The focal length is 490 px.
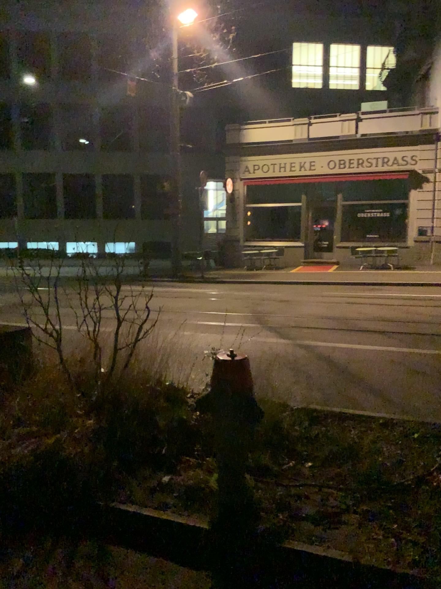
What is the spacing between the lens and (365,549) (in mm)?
2148

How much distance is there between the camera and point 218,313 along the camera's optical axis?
362cm

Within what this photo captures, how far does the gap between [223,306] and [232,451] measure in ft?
4.38

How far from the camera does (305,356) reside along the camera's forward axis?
138 inches

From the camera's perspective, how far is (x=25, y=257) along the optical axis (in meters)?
3.28

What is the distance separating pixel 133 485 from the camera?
106 inches

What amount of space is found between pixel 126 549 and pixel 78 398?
132cm

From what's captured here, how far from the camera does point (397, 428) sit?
3.14 meters

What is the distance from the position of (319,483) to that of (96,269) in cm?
203

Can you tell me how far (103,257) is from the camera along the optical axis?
3.40 metres

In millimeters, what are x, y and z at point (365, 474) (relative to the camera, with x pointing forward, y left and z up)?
(2693, -801, -1020)

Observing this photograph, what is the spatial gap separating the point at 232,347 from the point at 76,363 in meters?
1.24

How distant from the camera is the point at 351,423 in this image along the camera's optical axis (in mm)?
3248

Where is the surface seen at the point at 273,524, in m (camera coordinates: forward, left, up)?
(2.32, -0.25, -1.12)

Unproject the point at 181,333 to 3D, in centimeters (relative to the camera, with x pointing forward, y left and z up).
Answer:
(368, 29, -34)

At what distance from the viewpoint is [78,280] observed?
3.56m

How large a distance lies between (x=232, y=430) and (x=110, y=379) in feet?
4.67
